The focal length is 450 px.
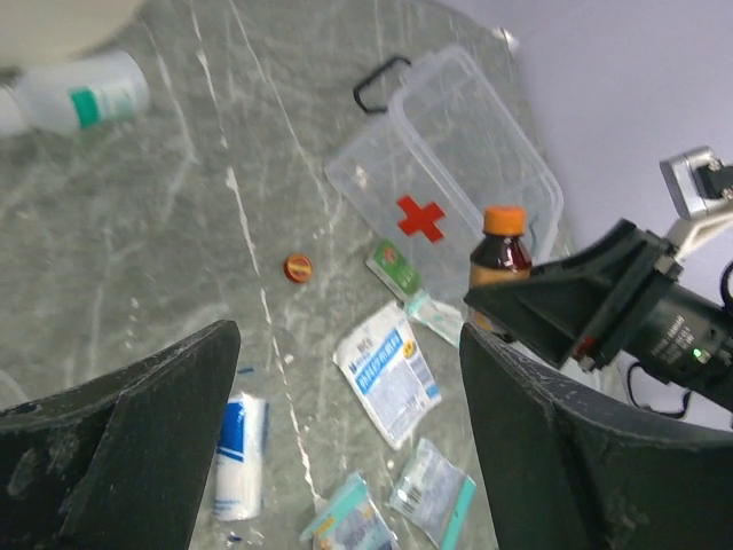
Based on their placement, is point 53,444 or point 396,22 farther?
point 396,22

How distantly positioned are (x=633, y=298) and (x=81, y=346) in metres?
0.356

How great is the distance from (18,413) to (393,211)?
1.298 feet

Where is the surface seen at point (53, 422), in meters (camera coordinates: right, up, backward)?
(-0.048, -0.022, -0.068)

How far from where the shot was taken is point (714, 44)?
0.644 m

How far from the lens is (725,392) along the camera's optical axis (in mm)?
274

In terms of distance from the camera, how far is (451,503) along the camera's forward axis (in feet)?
1.445

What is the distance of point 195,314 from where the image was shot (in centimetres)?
34.5

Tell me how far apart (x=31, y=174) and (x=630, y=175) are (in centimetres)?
81.3

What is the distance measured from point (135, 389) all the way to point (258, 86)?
41.5 cm

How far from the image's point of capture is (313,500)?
364mm

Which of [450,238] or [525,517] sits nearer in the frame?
[525,517]

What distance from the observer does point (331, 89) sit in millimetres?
502

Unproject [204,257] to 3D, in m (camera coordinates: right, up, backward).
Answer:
(-0.130, 0.017, -0.362)

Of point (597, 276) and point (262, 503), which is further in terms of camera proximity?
point (262, 503)

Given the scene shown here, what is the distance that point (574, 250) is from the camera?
2.489ft

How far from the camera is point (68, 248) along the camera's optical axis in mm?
304

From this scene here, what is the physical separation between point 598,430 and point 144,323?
31.9 cm

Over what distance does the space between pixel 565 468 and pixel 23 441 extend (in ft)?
0.276

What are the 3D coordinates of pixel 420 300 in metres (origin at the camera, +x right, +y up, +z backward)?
(0.059, -0.024, -0.478)

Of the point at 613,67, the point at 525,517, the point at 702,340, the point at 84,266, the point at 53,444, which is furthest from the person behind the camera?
the point at 613,67

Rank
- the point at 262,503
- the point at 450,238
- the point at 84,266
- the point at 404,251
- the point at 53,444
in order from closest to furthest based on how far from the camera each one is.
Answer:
the point at 53,444 → the point at 84,266 → the point at 262,503 → the point at 450,238 → the point at 404,251

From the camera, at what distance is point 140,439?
8.8 centimetres
